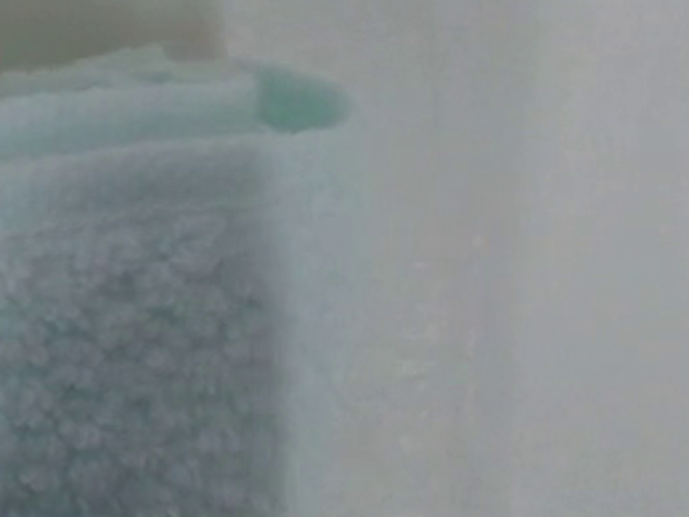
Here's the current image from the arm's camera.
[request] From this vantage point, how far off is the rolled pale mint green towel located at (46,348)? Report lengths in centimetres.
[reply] 9.5
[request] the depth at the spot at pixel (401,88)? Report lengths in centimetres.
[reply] 16.6
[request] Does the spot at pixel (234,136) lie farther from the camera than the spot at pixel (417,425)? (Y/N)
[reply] N
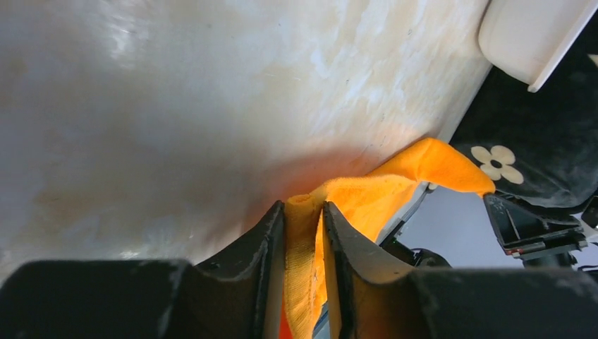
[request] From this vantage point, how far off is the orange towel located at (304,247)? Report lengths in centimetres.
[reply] 14.4
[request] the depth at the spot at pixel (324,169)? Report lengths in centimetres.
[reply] 18.9
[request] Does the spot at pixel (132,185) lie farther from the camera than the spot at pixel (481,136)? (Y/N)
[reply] N
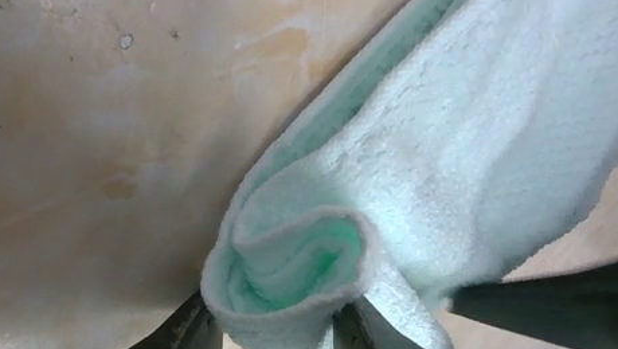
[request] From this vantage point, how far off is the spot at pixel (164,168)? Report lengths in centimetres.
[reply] 11.7
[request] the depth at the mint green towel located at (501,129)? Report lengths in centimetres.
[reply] 17.9
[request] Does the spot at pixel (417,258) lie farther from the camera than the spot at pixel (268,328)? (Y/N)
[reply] Y
